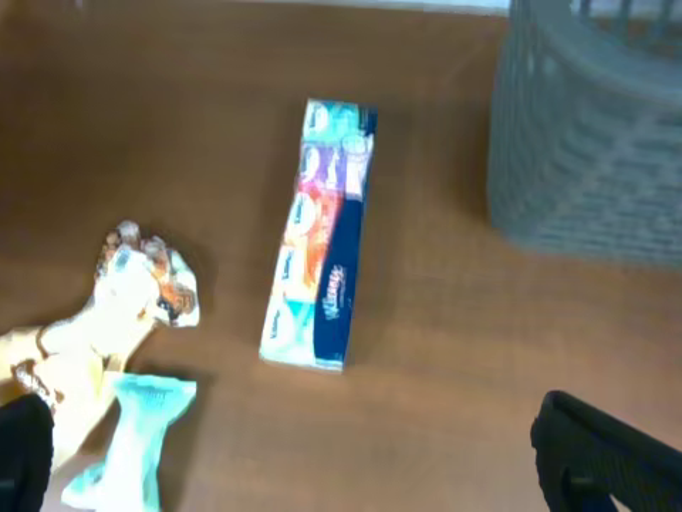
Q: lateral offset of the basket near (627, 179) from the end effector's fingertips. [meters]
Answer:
For the basket near (627, 179): 0.201 m right.
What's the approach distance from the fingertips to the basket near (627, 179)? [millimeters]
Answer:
212 mm or so.
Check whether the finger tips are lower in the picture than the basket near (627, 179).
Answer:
Yes.
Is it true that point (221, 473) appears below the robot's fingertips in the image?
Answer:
Yes.
